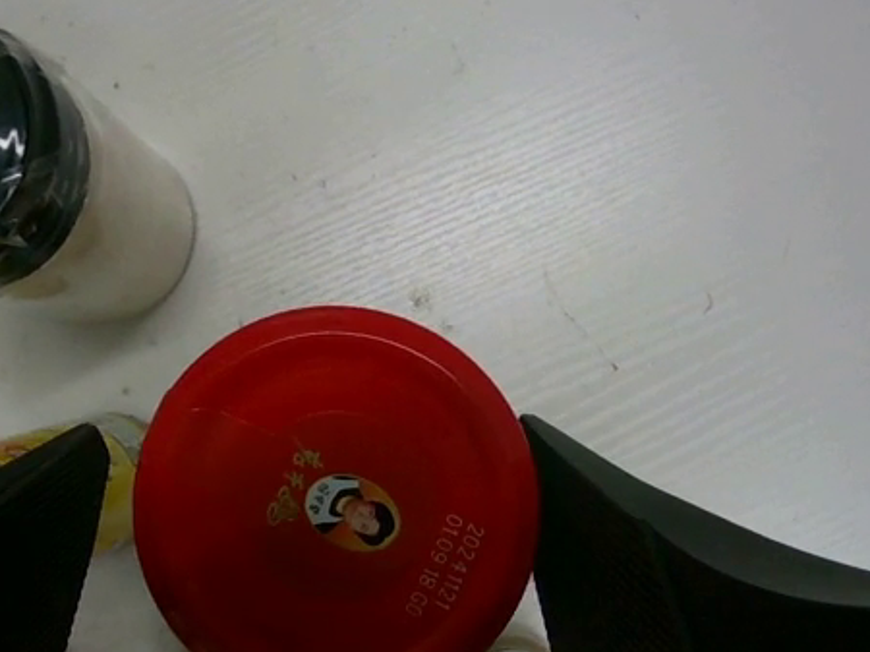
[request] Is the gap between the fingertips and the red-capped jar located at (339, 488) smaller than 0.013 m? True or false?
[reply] false
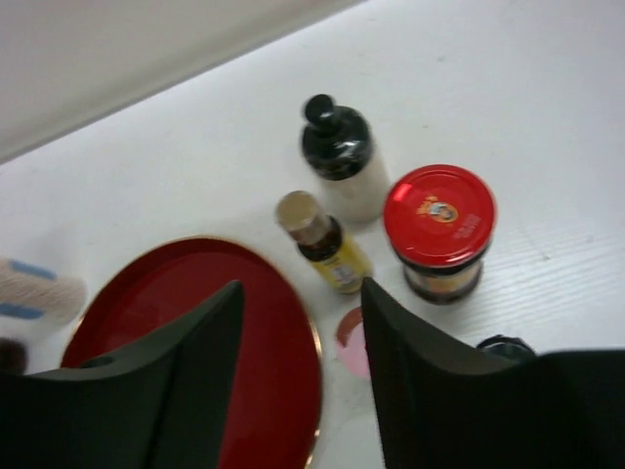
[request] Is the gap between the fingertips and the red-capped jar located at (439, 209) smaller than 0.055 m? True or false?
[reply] false
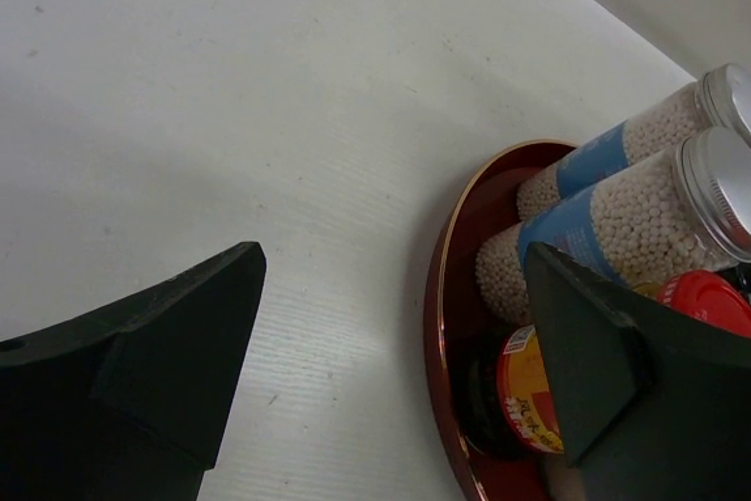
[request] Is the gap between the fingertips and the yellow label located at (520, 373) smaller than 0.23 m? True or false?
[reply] true
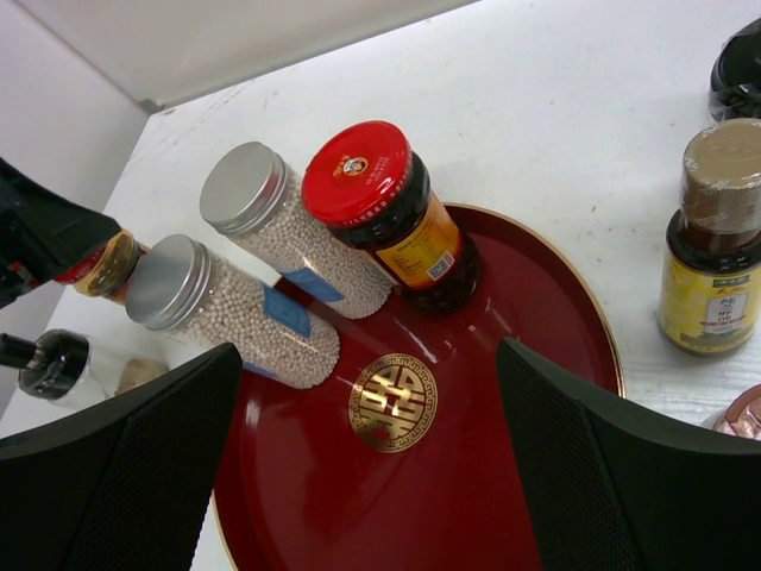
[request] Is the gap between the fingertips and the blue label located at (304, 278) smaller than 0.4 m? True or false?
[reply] true
